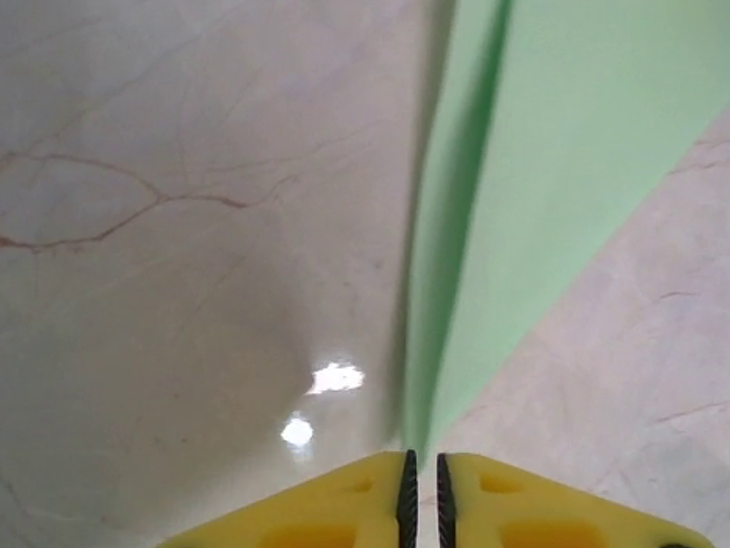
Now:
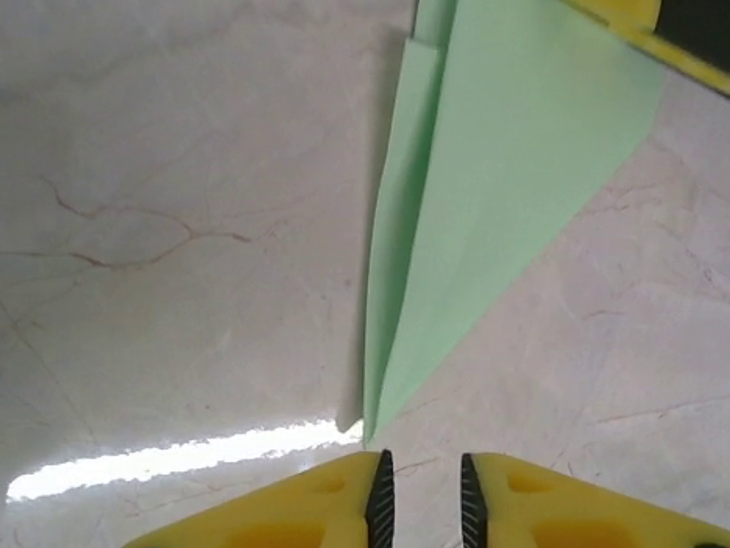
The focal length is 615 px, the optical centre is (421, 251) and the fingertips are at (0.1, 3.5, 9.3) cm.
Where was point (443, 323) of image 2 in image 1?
[501, 313]
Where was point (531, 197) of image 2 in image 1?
[613, 151]
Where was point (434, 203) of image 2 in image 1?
[499, 155]
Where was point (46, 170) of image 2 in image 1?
out of view
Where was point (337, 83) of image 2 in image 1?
out of view
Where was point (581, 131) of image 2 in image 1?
[675, 67]
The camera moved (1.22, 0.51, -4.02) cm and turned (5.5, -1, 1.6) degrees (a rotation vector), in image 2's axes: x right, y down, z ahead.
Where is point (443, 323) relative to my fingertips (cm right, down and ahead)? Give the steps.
In image 1: (501, 313)
Lens distortion: small
Corrected for the turn = (501, 313) rotated by (-5.5, 1, -1.6) degrees = (516, 371)
Parallax in x = 516 − 443 = 73 px
Pixels from centre = 516 − 421 = 95 px
Depth = (focal length × move right − pixels from centre × move ahead) ÷ parallax = (615 × 1.22 − 95 × (-4.02)) ÷ 73 = (750.3 − (-381.9)) ÷ 73 = 1132.2 ÷ 73 = 15.5 cm
Right of the camera = (x − centre x) × depth ÷ focal length = (443 − 421) × 15.5 ÷ 615 = 0.6 cm
Down from the camera = (y − centre y) × depth ÷ focal length = (323 − 251) × 15.5 ÷ 615 = 1.8 cm
Offset = (right, down, depth) − fingertips = (0.6, 1.8, 15.5) − (0.1, 3.5, 9.3) = (0.5, -1.7, 6.2) cm
Between the fingers? no
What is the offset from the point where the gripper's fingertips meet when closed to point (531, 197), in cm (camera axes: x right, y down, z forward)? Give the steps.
In image 1: (613, 151)
Lens distortion: small
Corrected for the turn = (613, 151) rotated by (-5.5, 1, -1.6) degrees = (621, 205)
Parallax in x = 621 − 531 = 90 px
Pixels from centre = 621 − 421 = 200 px
Depth = (focal length × move right − pixels from centre × move ahead) ÷ parallax = (615 × 1.22 − 200 × (-4.02)) ÷ 90 = (750.3 − (-804)) ÷ 90 = 1554.3 ÷ 90 = 17.3 cm
Right of the camera = (x − centre x) × depth ÷ focal length = (531 − 421) × 17.3 ÷ 615 = 3.1 cm
Down from the camera = (y − centre y) × depth ÷ focal length = (197 − 251) × 17.3 ÷ 615 = -1.5 cm
Offset = (right, down, depth) − fingertips = (3.1, -1.5, 17.3) − (0.1, 3.5, 9.3) = (3.0, -5.0, 8.0) cm
Between the fingers? no
